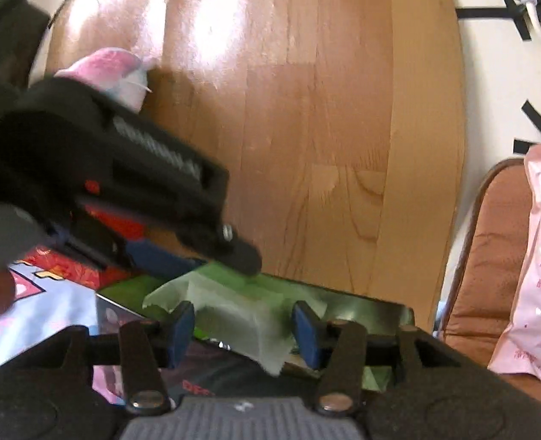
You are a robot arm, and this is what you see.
How far is the spot at pixel 377,208 from where the picture was taken?
0.351m
distance camera the brown chair at pixel 498,266
0.302m
Locate a dark box and estimate the distance from the camera (metres).
369,305, 0.237m
i need the depth for the spot at pixel 507,200
0.292m
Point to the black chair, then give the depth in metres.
I can't find the black chair in this picture.
